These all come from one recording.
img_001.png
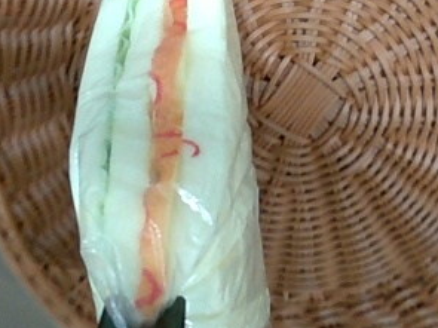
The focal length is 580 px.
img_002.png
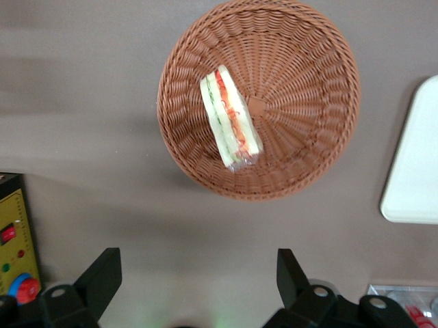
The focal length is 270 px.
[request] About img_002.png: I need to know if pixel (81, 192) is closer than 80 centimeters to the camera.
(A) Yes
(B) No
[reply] (A) Yes
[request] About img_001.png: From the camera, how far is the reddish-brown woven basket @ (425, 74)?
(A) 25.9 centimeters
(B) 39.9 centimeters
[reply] (A) 25.9 centimeters
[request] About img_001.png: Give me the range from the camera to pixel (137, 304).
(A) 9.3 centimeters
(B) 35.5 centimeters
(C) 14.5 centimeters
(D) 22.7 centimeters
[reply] (C) 14.5 centimeters
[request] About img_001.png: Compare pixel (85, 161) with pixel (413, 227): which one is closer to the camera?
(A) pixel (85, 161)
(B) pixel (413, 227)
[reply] (A) pixel (85, 161)
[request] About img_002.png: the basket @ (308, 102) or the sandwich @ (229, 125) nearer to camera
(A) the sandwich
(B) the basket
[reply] (A) the sandwich
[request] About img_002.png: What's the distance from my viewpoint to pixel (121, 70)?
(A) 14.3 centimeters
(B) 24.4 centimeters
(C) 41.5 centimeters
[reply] (C) 41.5 centimeters
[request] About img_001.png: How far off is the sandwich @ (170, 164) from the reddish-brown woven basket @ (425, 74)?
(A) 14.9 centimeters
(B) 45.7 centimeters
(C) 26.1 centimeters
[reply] (A) 14.9 centimeters
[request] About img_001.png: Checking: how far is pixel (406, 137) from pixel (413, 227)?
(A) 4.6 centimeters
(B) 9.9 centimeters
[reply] (A) 4.6 centimeters
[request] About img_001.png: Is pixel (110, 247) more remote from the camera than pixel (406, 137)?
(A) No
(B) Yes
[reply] (A) No
